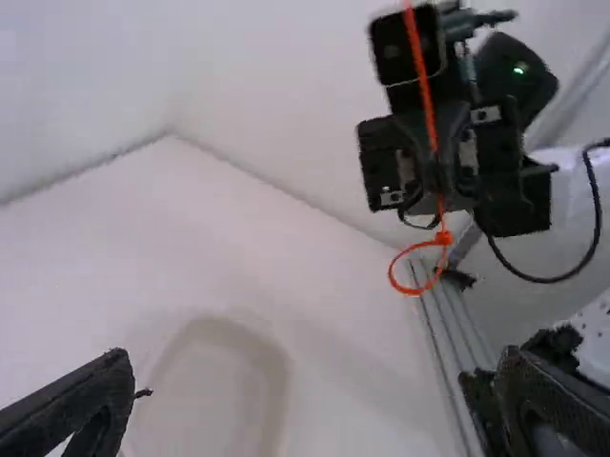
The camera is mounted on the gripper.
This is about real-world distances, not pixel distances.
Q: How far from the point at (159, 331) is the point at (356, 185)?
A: 65.1cm
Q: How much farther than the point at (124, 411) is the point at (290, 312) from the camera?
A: 47.7cm
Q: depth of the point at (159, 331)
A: 42.5cm
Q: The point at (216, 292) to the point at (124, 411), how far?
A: 44.7cm
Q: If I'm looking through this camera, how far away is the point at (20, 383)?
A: 31.4cm
